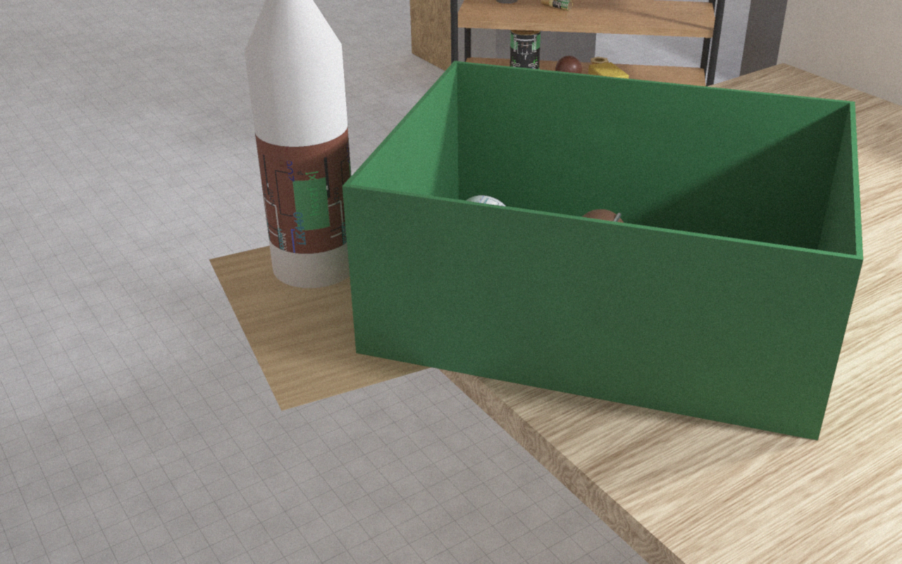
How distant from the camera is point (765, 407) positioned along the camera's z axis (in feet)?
2.591

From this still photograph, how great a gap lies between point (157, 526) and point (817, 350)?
1.132m

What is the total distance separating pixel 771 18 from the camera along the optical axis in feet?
6.949

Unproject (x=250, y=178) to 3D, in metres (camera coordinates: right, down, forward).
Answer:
(-0.519, -0.269, 2.553)

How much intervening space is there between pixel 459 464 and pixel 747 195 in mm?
801

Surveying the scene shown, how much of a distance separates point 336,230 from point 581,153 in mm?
278

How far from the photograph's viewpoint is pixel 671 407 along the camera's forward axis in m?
0.819

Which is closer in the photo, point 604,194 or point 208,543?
point 604,194

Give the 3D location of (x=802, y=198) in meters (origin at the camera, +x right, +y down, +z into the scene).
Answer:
(0.356, -0.085, 0.999)

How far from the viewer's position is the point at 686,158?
1.016 m

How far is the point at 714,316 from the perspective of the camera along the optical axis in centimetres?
76.0

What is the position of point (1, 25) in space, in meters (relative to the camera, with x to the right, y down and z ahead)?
(-1.655, -0.945, 3.628)

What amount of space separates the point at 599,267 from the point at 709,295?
0.283ft

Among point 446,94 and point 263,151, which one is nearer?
point 263,151

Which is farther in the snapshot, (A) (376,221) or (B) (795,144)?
(B) (795,144)

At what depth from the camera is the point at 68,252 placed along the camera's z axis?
7.381 feet

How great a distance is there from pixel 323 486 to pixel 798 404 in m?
0.991

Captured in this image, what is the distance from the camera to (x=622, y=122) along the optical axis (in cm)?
101.6

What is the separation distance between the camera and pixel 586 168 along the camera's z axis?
1056 millimetres

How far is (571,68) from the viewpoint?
85.66 inches

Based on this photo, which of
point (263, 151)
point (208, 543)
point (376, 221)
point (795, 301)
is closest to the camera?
point (795, 301)

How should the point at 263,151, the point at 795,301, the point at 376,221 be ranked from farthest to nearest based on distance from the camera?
the point at 263,151
the point at 376,221
the point at 795,301

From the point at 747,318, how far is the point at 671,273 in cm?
6.7
